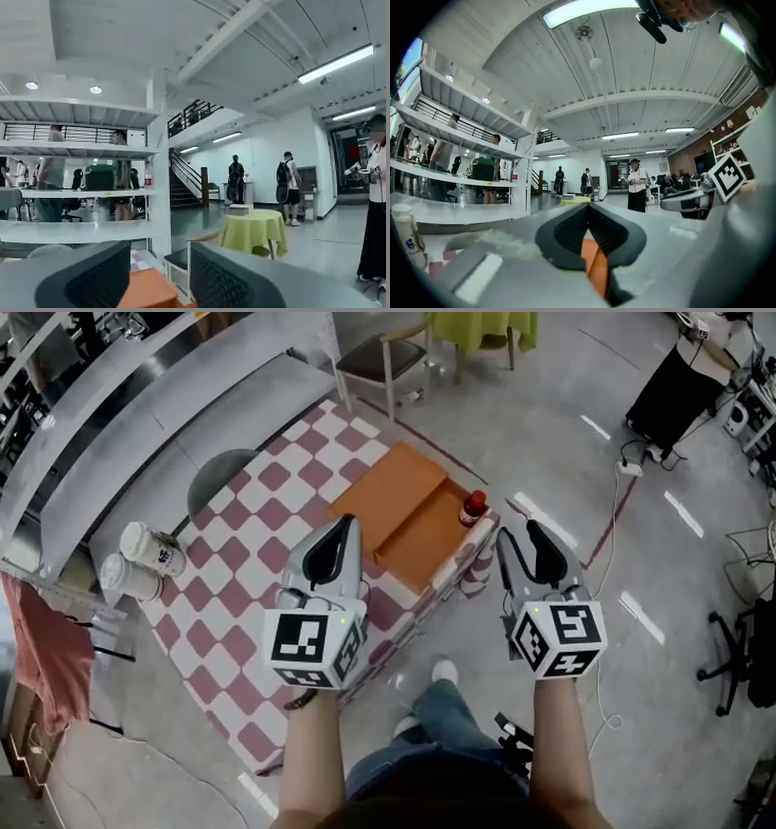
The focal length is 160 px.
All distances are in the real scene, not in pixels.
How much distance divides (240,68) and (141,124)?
187.1cm

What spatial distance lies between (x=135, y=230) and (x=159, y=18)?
2.35 metres

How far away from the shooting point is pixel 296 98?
3.41 m

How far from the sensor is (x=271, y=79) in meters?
2.86

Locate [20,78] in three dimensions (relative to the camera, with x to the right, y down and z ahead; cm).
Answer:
(-666.0, -327.0, 382.0)

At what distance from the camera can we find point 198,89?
9.027 feet

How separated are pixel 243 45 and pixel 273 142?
10.043 ft

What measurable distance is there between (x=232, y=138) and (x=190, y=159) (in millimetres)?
1938

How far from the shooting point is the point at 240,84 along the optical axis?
9.822 feet

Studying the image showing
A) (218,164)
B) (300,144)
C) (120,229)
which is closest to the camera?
(120,229)

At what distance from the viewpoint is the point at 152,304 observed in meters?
0.23

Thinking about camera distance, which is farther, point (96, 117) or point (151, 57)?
point (151, 57)

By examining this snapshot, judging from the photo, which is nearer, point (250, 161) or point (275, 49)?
point (275, 49)

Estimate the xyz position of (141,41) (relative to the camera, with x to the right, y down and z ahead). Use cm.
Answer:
(-60.6, -148.3, 178.5)

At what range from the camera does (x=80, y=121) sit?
1574 mm

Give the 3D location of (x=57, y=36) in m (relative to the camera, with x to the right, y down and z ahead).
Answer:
(-1.560, -1.514, 1.280)

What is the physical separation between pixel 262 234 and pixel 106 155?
1.84 meters

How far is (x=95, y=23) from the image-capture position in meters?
1.33

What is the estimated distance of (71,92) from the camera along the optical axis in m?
5.43

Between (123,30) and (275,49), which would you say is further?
(275,49)

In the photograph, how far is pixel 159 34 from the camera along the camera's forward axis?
5.652ft

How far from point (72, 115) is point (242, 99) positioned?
3.27 m

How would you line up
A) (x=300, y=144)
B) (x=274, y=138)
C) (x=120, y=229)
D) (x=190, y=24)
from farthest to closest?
(x=274, y=138), (x=300, y=144), (x=190, y=24), (x=120, y=229)
